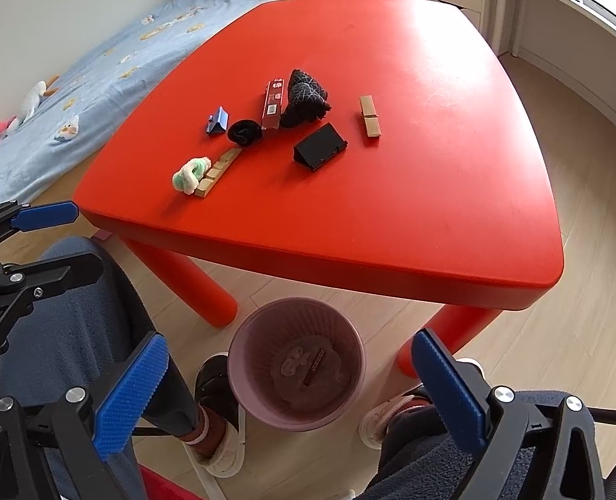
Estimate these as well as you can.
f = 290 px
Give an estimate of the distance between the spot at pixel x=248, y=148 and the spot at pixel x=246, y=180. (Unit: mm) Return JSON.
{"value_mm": 42}
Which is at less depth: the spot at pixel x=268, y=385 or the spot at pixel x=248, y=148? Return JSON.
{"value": "spot at pixel x=248, y=148"}
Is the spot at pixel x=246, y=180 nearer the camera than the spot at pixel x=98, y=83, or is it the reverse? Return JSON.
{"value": "spot at pixel x=246, y=180"}
